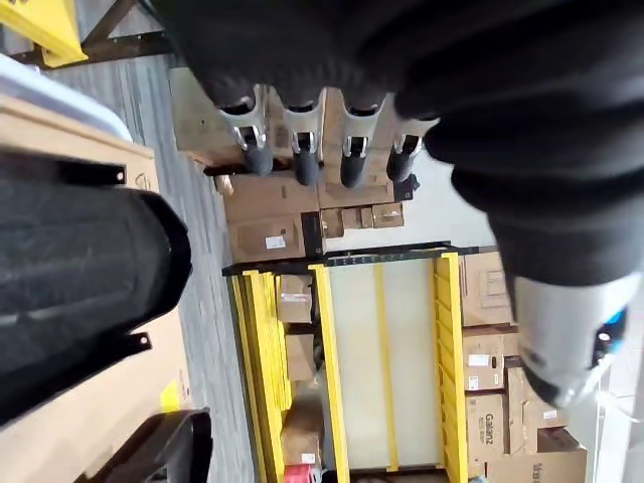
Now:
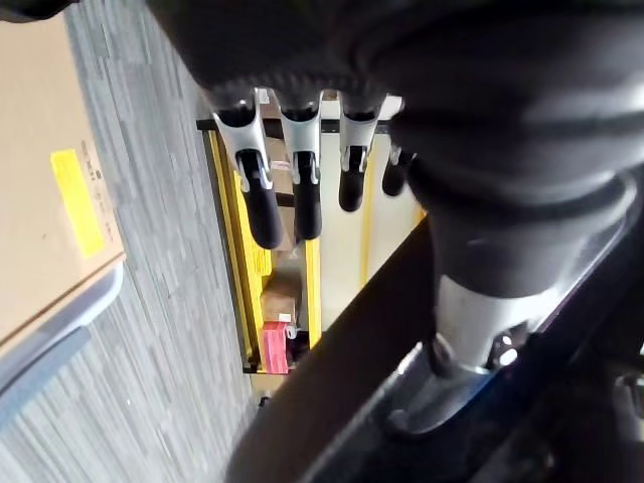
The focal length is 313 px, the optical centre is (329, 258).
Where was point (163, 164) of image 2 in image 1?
[193, 313]
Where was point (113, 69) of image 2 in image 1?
hidden
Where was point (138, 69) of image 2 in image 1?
hidden
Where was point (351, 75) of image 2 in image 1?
on the gripper
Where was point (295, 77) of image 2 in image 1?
on the gripper
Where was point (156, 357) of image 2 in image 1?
out of view
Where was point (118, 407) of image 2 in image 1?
out of view
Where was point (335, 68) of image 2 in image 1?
on the gripper
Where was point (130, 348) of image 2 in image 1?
out of view
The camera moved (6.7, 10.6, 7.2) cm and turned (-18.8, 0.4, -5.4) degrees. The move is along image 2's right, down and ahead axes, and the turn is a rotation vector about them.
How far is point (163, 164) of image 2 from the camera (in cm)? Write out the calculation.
In image 1: (193, 313)
Lens distortion: small
Without the rotation = (193, 313) rotated by (18.8, -0.4, 5.4) degrees = (190, 196)
Parallax in y = 196 − 164 = 32 px
Pixels from centre = 196 − 258 = -62 px
Depth = (focal length × move down − pixels from centre × move ahead) ÷ parallax = (313 × 10.6 − (-62) × 7.2) ÷ 32 = (3317.8 − (-446.4)) ÷ 32 = 3764.2 ÷ 32 = 117.6 cm
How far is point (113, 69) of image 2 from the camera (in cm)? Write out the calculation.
In image 1: hidden, so can't triangulate
Depth by eye ≈ 91.9 cm
